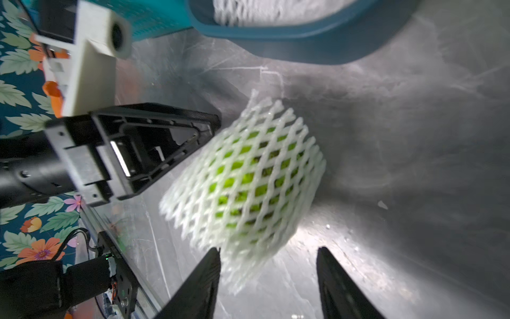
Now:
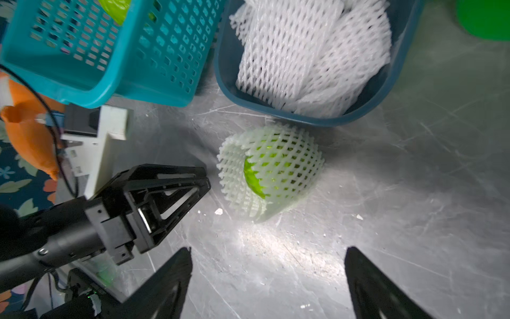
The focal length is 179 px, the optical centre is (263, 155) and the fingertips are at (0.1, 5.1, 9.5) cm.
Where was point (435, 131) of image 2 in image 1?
out of view
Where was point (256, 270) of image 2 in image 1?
[244, 262]
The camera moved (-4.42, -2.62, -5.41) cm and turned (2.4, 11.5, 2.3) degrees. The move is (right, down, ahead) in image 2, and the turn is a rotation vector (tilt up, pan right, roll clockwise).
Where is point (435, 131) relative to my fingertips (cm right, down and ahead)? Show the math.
Same point in image 1: out of view, so can't triangulate
Estimated depth ≈ 16.4 cm
Right of the camera ≈ 15.9 cm
Down from the camera ≈ -2.0 cm
From the fingertips = (right, down, depth) - fingertips = (15.9, -2.0, 16.4) - (0.1, 5.1, 9.5) = (15.8, -7.1, 6.9) cm
Between the fingers? no
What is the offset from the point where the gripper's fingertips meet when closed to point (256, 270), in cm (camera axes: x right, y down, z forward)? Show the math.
Same point in image 1: (244, 262)
Lens distortion: small
Without the rotation = (244, 262) rotated by (-2.4, -11.5, -2.3) degrees = (210, 279)
Disparity in x = 210 - 256 = -46 px
Pixels from centre = 210 - 263 = -53 px
Depth = (focal length · move right - pixels from centre · move ahead) / disparity = (179 · (-4.42) - (-53) · (-5.41)) / (-46) = (-791.18 - 286.73) / (-46) = -1077.91 / (-46) = 23.4 cm
Right of the camera ≈ -0.9 cm
Down from the camera ≈ 14.1 cm
From the fingertips = (right, down, depth) - fingertips = (-0.9, 14.1, 23.4) - (0.1, 5.1, 9.5) = (-1.0, 9.0, 13.9) cm
Between the fingers? no
